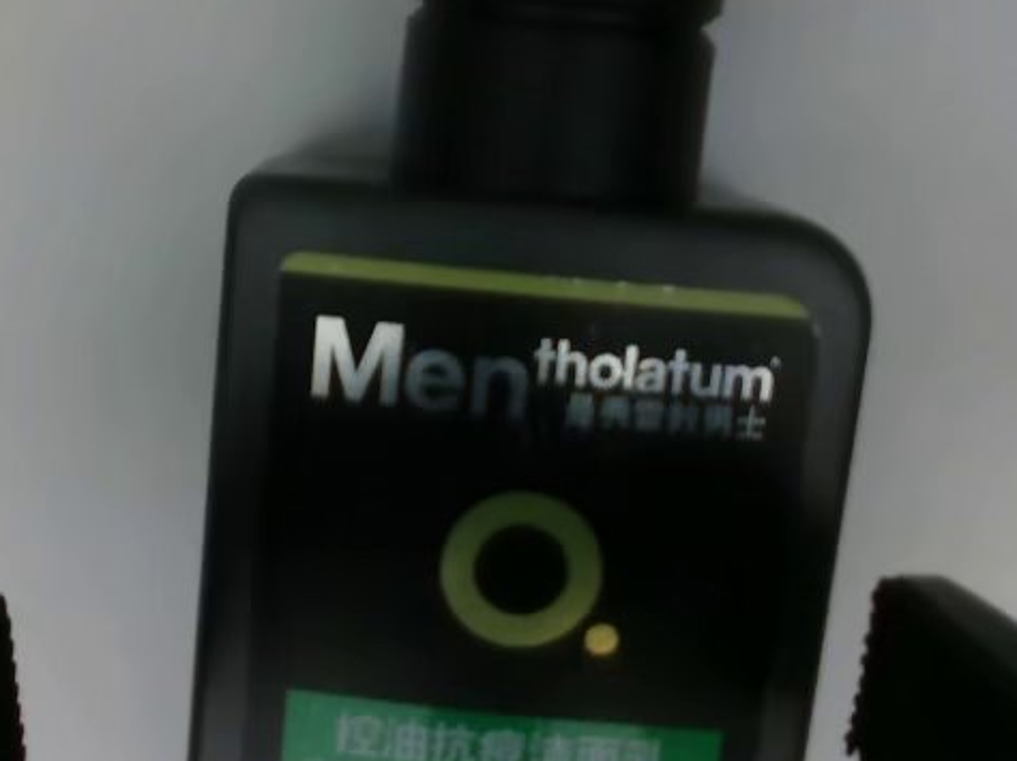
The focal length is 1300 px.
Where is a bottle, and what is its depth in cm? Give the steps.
Pixel: (528, 498)
Endpoints: (223, 306), (862, 363)
Apparent size = √((862 − 223)² + (363 − 306)²) = 642 px
Physical size ≈ 6.1 cm
Depth = focal length × physical size ÷ apparent size = 1300 × 6.1 ÷ 642 = 12.4 cm
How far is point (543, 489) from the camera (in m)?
0.126
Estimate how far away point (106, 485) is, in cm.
16.4
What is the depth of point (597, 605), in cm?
12.8
